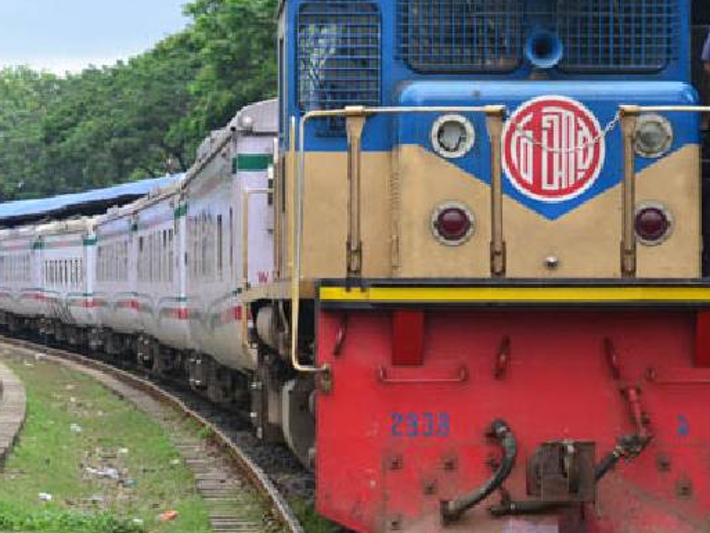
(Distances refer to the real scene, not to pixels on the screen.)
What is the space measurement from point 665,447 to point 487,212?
57.4 inches

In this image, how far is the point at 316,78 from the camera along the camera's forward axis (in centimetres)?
989

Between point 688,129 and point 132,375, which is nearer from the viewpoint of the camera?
point 688,129

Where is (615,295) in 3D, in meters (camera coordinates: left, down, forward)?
(-1.26, 0.14, 8.50)

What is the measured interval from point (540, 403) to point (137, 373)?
2482 centimetres

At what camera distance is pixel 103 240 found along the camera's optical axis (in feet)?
109

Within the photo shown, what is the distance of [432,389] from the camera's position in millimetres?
8647

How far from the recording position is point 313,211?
9.12 m

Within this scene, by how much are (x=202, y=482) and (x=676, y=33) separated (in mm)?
7086

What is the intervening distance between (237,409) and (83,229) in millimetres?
16173

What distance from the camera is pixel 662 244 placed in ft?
28.9

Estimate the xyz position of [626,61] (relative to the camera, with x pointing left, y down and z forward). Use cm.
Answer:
(-152, -115, 981)

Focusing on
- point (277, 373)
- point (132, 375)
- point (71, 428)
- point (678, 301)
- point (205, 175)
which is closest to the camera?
point (678, 301)

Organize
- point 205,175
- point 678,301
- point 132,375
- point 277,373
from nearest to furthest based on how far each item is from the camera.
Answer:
point 678,301 → point 277,373 → point 205,175 → point 132,375

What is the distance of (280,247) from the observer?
9.83 metres

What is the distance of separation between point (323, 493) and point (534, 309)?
1437mm

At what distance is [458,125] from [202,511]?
5.55 m

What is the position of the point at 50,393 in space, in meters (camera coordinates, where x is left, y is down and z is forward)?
(4.98, 2.09, 28.02)

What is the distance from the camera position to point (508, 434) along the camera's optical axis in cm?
857

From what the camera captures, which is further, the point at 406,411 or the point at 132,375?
the point at 132,375

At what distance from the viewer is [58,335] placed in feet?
144

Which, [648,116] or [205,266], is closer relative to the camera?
[648,116]

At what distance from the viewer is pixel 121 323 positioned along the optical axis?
31.4 m
